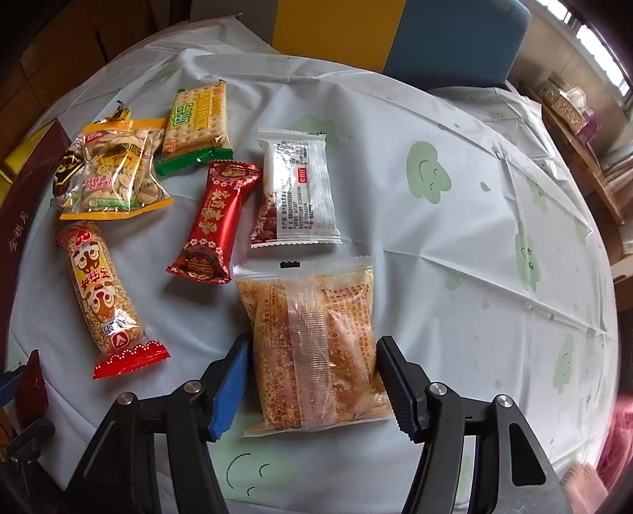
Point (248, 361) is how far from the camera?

10.7 cm

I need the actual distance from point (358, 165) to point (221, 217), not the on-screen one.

10.1 cm

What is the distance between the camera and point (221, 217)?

12.0 cm

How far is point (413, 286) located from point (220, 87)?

22.1 cm

